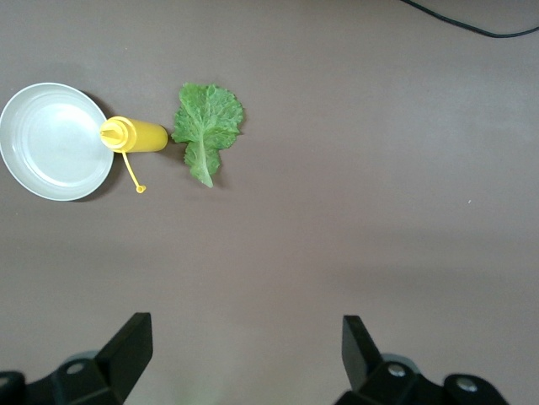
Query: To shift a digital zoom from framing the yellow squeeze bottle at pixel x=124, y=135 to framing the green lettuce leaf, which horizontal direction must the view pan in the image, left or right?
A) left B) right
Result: B
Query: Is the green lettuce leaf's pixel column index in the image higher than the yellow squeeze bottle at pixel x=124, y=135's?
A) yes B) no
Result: A
